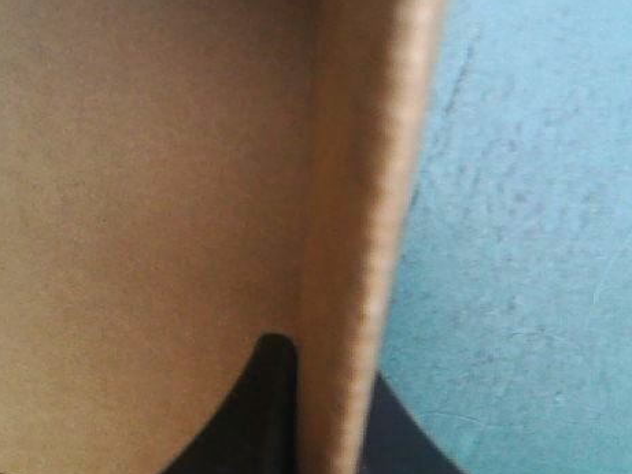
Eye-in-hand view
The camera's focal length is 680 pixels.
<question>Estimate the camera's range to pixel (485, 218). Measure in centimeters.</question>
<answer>24.4</answer>
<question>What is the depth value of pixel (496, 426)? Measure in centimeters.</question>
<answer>25.0</answer>
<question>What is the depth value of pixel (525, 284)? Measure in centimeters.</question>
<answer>24.6</answer>
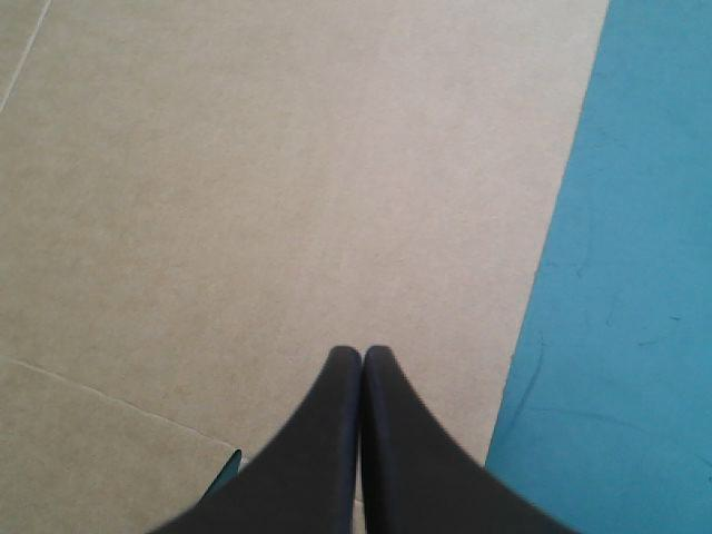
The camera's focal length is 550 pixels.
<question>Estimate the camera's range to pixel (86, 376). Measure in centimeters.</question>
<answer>25.5</answer>
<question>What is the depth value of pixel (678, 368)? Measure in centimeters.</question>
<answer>23.2</answer>
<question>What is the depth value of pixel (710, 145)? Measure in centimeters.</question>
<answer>24.9</answer>
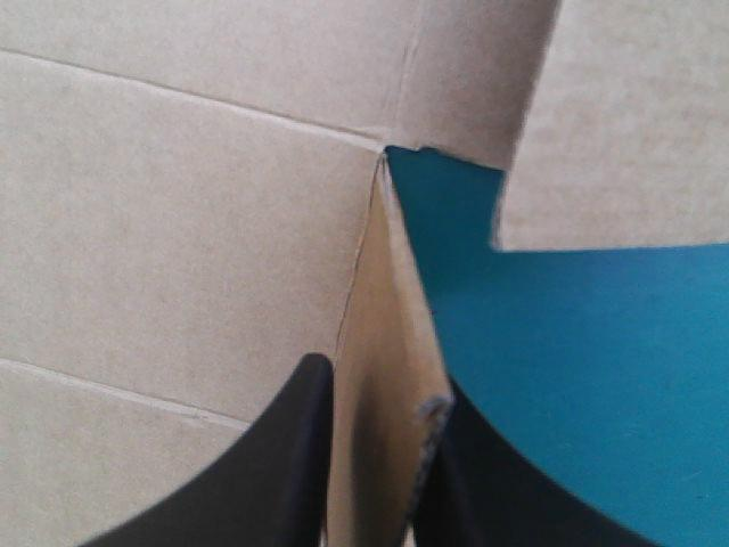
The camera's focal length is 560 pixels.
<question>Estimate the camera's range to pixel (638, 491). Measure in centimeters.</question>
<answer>17.0</answer>
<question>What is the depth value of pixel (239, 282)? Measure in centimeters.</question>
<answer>16.2</answer>
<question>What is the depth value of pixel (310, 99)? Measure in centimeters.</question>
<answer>13.8</answer>
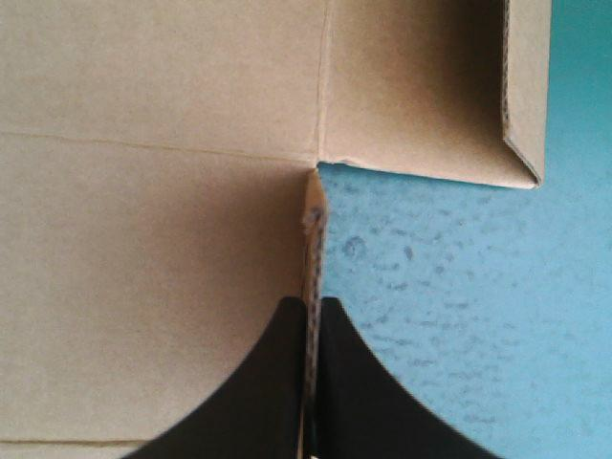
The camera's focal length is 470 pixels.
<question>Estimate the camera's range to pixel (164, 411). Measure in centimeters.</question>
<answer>17.5</answer>
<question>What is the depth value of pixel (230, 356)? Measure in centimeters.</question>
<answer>17.9</answer>
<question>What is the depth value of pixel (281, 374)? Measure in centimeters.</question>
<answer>8.3</answer>
